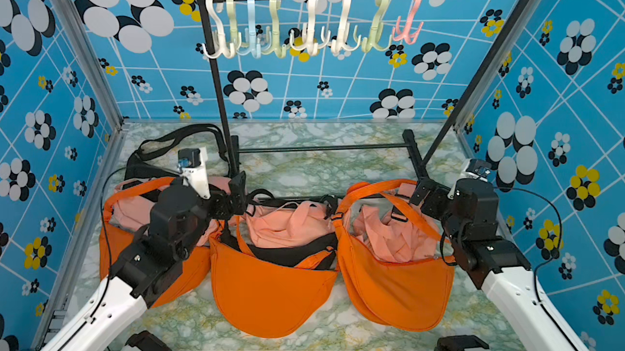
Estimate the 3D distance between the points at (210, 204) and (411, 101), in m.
0.865
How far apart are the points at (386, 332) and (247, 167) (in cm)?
57.3
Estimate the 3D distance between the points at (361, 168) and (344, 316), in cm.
44.6
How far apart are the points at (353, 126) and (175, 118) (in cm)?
62.4
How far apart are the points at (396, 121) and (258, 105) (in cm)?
48.7
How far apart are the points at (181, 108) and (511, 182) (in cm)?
104.2
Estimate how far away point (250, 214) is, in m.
0.904
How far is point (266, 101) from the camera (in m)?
1.220
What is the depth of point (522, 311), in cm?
48.6
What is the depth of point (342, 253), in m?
0.804
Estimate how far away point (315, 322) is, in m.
0.824
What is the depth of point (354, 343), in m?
0.797
